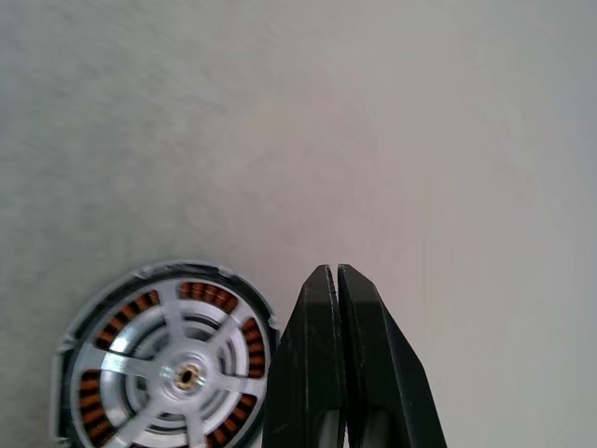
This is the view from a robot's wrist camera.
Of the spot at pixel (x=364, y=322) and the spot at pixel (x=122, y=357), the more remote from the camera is the spot at pixel (x=122, y=357).
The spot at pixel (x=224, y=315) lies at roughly 6.0 in from the camera.
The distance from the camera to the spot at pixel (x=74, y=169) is 6.4 in.
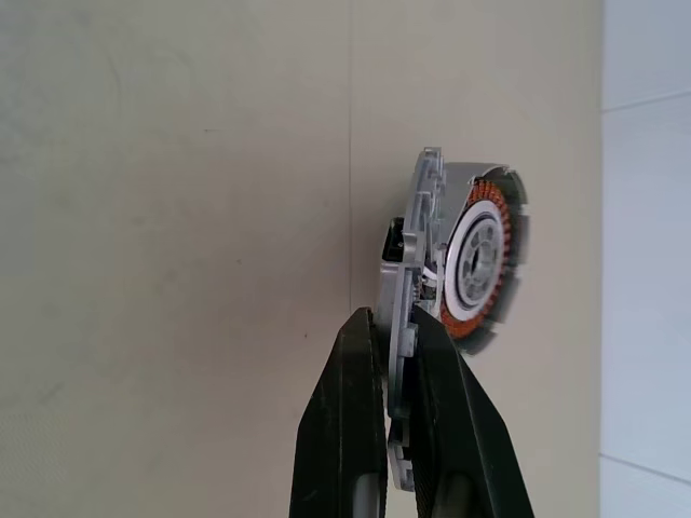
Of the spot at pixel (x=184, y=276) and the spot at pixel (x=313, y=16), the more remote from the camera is the spot at pixel (x=313, y=16).
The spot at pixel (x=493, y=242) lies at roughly 7.2 in from the camera.
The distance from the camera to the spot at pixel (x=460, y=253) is 6.5 in.
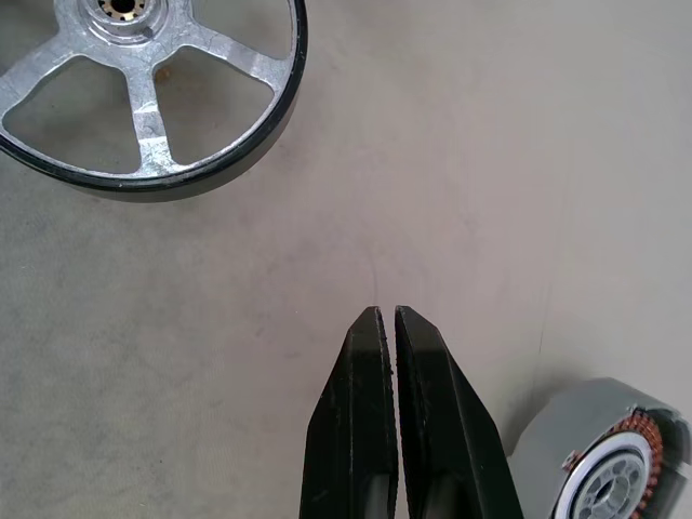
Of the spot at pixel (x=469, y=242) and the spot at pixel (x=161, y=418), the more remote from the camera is the spot at pixel (x=469, y=242).
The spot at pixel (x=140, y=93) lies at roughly 4.1 in from the camera.
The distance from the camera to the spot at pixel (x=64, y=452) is 5.0 in.
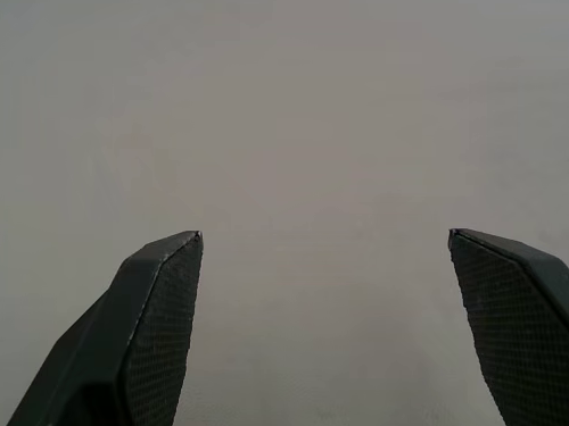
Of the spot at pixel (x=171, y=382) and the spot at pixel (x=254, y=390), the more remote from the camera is the spot at pixel (x=254, y=390).
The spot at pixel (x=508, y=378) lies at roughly 3.1 in from the camera.
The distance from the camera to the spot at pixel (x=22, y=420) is 2.2 in.
